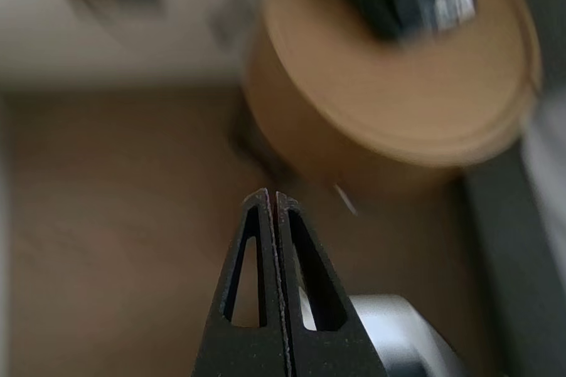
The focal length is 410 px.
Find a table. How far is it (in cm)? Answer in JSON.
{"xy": [400, 105], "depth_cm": 52.9}
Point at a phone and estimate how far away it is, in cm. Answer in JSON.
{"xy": [410, 9], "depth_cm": 50.4}
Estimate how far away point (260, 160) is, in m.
1.18
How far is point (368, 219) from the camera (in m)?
1.22
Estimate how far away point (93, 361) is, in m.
0.99
